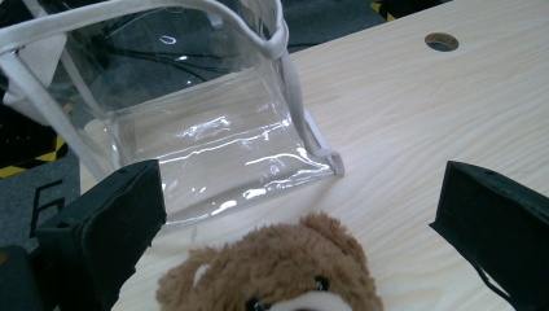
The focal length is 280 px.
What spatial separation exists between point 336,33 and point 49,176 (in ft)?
4.870

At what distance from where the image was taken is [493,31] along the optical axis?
17.58 inches

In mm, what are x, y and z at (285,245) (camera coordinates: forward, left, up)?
(185, -7, -59)

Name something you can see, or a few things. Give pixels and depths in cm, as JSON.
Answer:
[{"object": "bag", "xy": [194, 117], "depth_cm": 38.3}]

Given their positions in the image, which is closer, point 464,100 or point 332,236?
point 332,236

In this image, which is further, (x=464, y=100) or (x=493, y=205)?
(x=464, y=100)

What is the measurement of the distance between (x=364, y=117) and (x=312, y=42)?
124.8 centimetres

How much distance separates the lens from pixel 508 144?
0.328 meters

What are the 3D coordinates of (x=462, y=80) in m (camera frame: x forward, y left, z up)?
(0.391, -0.264, 0.104)

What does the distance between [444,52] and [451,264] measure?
32.3cm

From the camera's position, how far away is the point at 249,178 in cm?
32.5

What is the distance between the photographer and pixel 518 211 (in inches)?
2.56

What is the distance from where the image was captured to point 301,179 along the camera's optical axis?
12.56 inches

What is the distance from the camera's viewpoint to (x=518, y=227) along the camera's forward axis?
6.5cm

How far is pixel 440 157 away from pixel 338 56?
0.704ft

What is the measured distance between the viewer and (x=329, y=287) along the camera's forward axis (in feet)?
0.553

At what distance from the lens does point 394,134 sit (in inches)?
13.66

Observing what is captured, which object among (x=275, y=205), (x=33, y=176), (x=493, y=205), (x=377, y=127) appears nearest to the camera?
(x=493, y=205)
